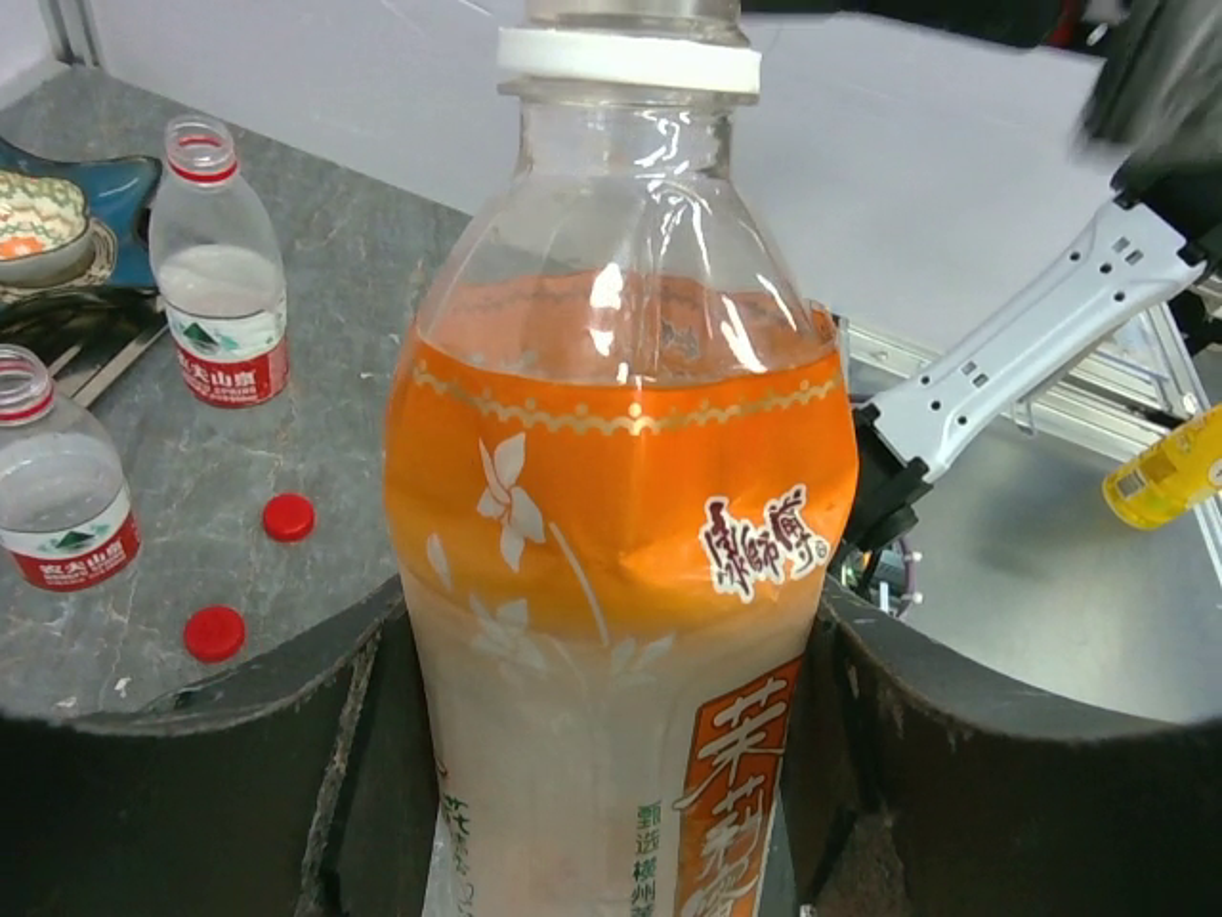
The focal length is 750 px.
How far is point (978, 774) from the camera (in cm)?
5.4
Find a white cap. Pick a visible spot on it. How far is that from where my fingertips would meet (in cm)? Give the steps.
Where the fingertips would meet: pixel (614, 554), depth ~ 14.9 cm
White cap: pixel (531, 52), depth ~ 8.3 cm
Forward = object depth - fingertip depth = 8.3 - 14.9 = -6.6 cm
Right of the fingertips ~ -0.9 cm
Down from the fingertips ~ -6.4 cm
Straight-line distance = sqrt(forward**2 + right**2 + down**2) = sqrt((-6.6)**2 + (-0.9)**2 + (-6.4)**2) = 9.2 cm
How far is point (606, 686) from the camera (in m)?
0.09
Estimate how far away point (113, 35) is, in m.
0.70
